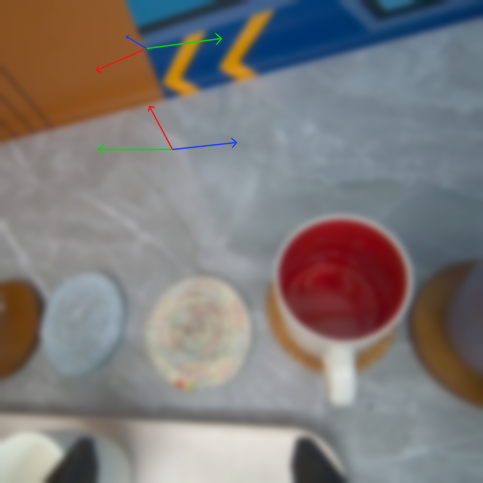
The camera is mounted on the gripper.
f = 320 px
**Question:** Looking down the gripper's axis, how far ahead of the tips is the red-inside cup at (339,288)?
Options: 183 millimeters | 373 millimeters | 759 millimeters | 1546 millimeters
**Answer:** 183 millimeters

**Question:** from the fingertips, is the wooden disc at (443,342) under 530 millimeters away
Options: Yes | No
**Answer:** Yes

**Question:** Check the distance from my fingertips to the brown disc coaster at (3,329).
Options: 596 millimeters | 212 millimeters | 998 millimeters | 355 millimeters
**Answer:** 355 millimeters

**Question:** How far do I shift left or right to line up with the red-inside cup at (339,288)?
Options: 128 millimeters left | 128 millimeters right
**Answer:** 128 millimeters right

